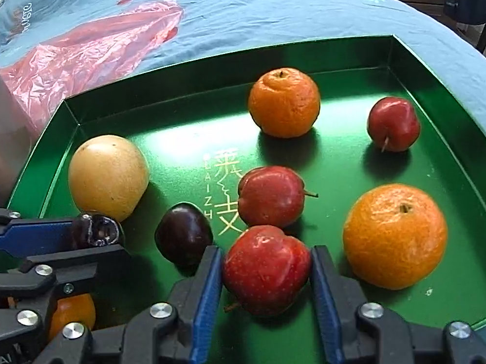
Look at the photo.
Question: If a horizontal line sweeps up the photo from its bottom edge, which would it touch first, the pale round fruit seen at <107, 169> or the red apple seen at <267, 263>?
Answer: The red apple.

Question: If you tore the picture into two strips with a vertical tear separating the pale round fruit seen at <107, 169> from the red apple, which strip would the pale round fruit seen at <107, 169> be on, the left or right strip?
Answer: Left.

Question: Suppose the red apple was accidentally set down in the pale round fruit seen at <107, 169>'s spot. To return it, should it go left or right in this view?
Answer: Right.

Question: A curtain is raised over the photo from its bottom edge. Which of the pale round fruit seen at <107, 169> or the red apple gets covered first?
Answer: The red apple.

